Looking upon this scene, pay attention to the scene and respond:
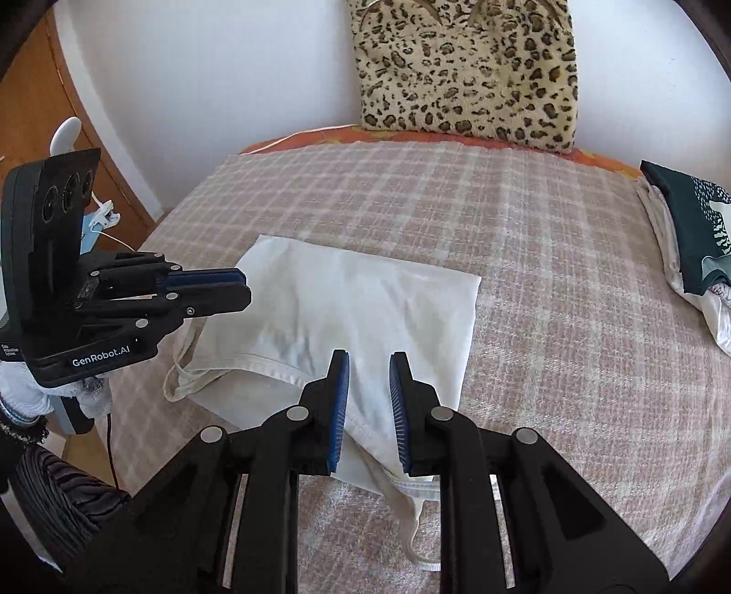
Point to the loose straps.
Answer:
(183, 370)

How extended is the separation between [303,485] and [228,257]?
0.281 metres

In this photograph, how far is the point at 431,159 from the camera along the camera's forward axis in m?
0.350

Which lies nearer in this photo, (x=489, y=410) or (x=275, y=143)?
(x=489, y=410)

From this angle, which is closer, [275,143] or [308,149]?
[308,149]

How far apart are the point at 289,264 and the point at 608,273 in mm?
327

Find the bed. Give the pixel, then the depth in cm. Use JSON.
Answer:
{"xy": [548, 256], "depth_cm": 23.2}

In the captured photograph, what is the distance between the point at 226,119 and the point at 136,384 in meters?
0.760

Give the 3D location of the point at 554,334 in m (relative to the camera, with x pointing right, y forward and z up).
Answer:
(0.153, 0.193, -0.036)

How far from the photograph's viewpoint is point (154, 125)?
0.794 metres

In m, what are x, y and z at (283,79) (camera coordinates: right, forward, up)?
(-0.191, 0.493, 0.483)

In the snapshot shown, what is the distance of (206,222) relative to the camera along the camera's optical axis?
15.89 inches

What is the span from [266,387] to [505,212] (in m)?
0.294

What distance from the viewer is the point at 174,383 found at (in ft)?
0.767

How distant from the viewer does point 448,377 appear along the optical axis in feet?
0.622

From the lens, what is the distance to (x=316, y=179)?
38.1 cm

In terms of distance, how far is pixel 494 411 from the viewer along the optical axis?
0.173 meters

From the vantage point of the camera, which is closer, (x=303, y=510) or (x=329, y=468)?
(x=329, y=468)

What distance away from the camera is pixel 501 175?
1.011 feet
